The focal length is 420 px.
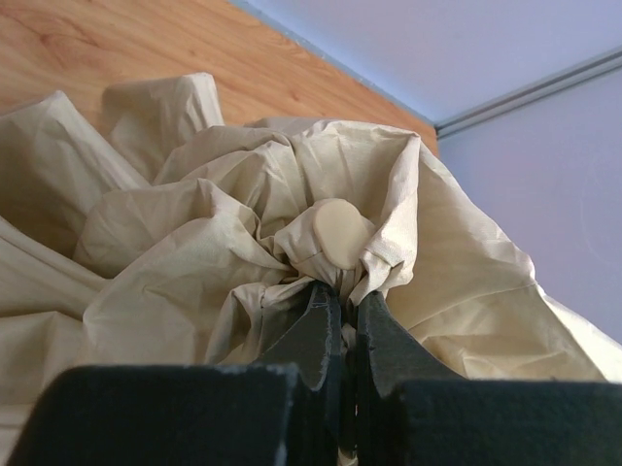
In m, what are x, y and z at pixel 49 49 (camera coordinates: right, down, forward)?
(-0.222, -0.157, 0.381)

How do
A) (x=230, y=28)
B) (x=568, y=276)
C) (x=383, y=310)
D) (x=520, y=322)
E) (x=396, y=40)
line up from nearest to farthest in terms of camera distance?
1. (x=383, y=310)
2. (x=520, y=322)
3. (x=230, y=28)
4. (x=396, y=40)
5. (x=568, y=276)

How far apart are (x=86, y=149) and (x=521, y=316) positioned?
0.615 ft

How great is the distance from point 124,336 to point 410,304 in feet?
0.309

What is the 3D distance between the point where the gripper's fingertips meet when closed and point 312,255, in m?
0.033

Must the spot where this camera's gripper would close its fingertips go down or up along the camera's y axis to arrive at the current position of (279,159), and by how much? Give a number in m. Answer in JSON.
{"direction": "up", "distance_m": 0.043}

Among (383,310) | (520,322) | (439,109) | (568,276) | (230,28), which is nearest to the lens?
(383,310)

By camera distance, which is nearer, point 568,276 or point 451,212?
point 451,212

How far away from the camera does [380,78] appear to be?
2.426 ft

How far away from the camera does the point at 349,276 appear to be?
0.120m

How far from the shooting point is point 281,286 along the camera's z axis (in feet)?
0.417

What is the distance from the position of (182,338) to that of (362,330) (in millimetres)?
71

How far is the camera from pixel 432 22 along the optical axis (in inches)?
24.07

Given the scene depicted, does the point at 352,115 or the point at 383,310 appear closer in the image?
the point at 383,310

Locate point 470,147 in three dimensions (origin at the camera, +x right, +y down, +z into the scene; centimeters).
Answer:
(34.6, -18.6, 87.7)

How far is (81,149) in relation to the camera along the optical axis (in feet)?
0.628

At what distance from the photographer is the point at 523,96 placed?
784 mm

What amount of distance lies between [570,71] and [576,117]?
8.6cm

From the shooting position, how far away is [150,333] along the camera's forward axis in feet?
0.464

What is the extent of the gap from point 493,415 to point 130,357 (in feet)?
0.445

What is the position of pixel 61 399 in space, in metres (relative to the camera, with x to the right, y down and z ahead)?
(-0.019, 0.013, 0.035)

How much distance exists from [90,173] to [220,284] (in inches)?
3.90

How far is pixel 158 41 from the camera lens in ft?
1.502

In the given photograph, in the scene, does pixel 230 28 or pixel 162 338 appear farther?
pixel 230 28

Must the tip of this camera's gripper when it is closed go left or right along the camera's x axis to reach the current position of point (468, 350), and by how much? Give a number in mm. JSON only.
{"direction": "right", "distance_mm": 39}

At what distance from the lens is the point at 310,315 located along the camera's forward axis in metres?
0.106

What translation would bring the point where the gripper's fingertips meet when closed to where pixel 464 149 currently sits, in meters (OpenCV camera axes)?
(0.320, -0.202, 0.739)
